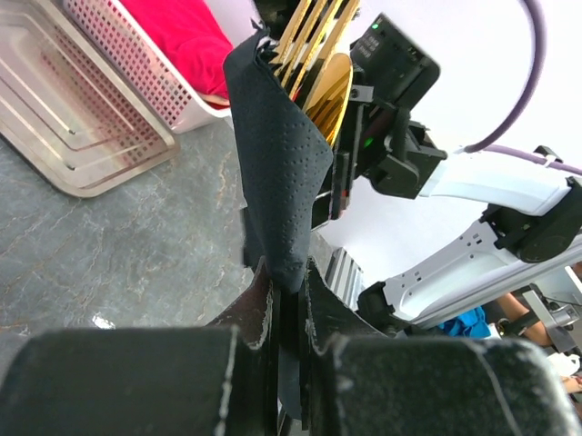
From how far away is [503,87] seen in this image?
0.670 m

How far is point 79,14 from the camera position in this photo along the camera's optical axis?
1.876 ft

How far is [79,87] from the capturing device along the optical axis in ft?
1.709

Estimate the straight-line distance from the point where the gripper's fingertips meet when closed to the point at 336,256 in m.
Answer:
0.755

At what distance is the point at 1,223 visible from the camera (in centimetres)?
33.7

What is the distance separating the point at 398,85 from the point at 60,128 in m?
0.420

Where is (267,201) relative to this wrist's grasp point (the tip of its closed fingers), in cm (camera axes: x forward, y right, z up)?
(-4.2, -0.7, 2.4)

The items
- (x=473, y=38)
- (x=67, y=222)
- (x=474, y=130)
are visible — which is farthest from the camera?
(x=474, y=130)

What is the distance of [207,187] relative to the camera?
629mm

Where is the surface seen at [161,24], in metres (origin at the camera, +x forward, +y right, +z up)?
(0.578, -0.220, 0.319)

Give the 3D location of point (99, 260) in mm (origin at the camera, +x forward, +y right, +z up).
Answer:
(395, -219, -45)

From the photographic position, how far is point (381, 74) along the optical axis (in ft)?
0.910

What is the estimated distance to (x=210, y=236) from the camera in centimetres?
56.1

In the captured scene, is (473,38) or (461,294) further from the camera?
(461,294)

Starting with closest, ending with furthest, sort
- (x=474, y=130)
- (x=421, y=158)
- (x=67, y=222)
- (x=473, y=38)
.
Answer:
(x=421, y=158) < (x=67, y=222) < (x=473, y=38) < (x=474, y=130)

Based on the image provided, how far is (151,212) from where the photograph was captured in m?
0.495

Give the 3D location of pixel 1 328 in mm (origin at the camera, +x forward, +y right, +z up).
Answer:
(295, -246, -91)

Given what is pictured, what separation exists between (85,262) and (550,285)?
1074mm

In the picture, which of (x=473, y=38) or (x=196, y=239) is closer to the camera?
(x=196, y=239)

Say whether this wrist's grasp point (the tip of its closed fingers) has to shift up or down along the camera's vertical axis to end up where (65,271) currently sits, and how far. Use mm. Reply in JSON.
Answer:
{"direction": "down", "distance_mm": 34}

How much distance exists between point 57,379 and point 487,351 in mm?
39

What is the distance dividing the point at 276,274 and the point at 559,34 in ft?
2.501

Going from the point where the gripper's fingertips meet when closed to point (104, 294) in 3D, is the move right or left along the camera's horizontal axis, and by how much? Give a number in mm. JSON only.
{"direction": "left", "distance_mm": 203}

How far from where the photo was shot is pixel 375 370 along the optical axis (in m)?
0.032

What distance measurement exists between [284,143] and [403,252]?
854mm
